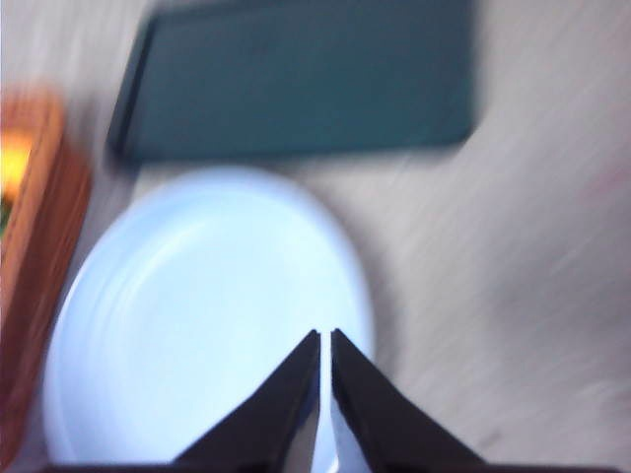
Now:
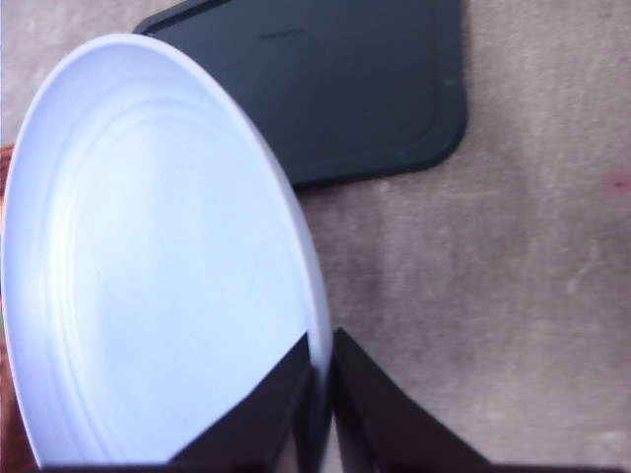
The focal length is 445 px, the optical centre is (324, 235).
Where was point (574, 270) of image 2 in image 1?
[551, 262]
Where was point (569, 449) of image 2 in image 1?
[539, 410]
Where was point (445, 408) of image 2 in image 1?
[432, 373]
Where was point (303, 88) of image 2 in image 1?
[322, 86]
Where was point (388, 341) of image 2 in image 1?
[385, 314]
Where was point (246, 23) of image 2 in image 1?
[272, 21]
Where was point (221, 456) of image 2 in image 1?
on the gripper
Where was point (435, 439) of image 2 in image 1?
on the gripper
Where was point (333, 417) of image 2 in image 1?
on the gripper
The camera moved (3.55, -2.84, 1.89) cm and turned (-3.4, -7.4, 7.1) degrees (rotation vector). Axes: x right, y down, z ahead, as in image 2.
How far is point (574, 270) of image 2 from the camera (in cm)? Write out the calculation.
Same point in image 1: (551, 262)
Lens distortion: small
Corrected for the turn = (551, 262) rotated by (3.4, 7.4, -7.1) degrees = (629, 202)
Shift in y = 202 − 270 = -68 px
Pixels from centre = 202 − 235 = -33 px
Depth = (focal length × move down − pixels from centre × move ahead) / shift = (445 × (-2.84) − (-33) × 1.89) / (-68) = (-1263.8 − (-62.37)) / (-68) = -1201.43 / (-68) = 17.7 cm
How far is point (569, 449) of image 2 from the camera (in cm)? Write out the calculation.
Same point in image 1: (539, 410)
Lens distortion: small
Corrected for the turn = (539, 410) rotated by (3.4, 7.4, -7.1) degrees = (630, 360)
Shift in y = 360 − 449 = -89 px
Pixels from centre = 360 − 235 = 125 px
Depth = (focal length × move down − pixels from centre × move ahead) / shift = (445 × (-2.84) − 125 × 1.89) / (-89) = (-1263.8 − 236.25) / (-89) = -1500.05 / (-89) = 16.9 cm
